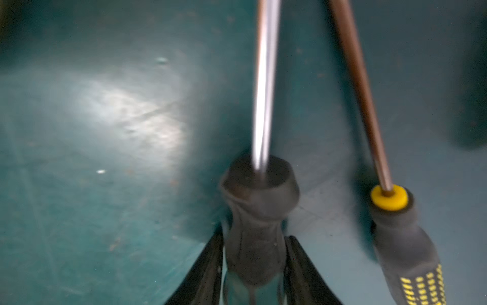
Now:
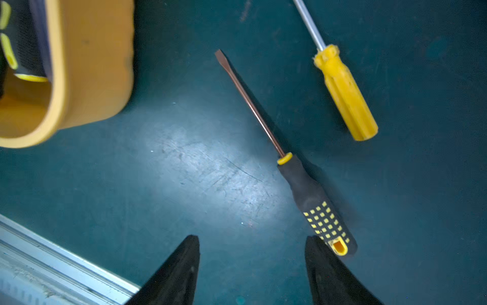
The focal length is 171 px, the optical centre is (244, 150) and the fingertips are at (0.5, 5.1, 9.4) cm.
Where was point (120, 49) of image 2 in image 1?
out of view
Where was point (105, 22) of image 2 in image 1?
out of view
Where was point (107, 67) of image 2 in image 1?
out of view
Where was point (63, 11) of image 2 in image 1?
out of view
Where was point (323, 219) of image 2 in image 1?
[429, 287]
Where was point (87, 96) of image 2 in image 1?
out of view
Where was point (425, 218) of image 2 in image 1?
out of view
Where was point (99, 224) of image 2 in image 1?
out of view
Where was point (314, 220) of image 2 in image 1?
[415, 288]
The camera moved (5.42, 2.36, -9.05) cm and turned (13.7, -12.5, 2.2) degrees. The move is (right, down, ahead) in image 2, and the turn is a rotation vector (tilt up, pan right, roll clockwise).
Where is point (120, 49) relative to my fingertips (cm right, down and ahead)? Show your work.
Same point in image 1: out of view, so can't triangulate
Depth by eye ≈ 12.6 cm
Right of the camera ≈ -9.2 cm
Down from the camera ≈ -7.0 cm
Offset = (right, down, depth) - fingertips = (-9.2, -7.0, 12.6) - (0.5, 5.1, 9.4) = (-9.7, -12.1, 3.2) cm
Would closing now pinch that exact spot? no
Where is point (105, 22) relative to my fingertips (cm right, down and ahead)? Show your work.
Same point in image 1: out of view, so can't triangulate
Depth by eye ≈ 11.2 cm
Right of the camera ≈ -9.1 cm
Down from the camera ≈ -7.8 cm
Offset = (right, down, depth) - fingertips = (-9.1, -7.8, 11.2) - (0.5, 5.1, 9.4) = (-9.6, -12.9, 1.8) cm
Would closing now pinch that exact spot? no
